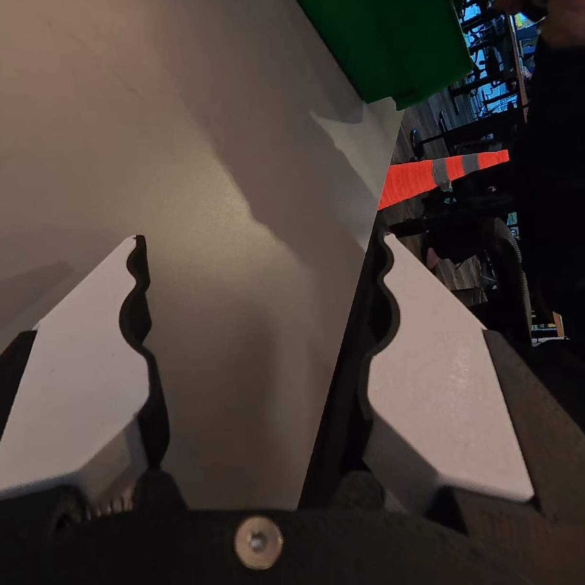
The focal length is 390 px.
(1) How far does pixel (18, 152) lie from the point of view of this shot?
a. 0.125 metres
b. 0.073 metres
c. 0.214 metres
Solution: a.
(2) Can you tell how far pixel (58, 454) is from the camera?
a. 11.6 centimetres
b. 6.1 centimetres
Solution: b.
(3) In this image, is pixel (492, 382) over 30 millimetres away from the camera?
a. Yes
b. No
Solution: a.
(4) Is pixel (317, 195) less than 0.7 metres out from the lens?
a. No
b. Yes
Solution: b.
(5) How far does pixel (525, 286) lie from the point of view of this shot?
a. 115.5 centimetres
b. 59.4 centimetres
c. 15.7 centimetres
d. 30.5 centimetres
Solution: b.
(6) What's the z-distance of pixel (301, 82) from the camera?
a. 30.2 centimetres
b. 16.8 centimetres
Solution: a.
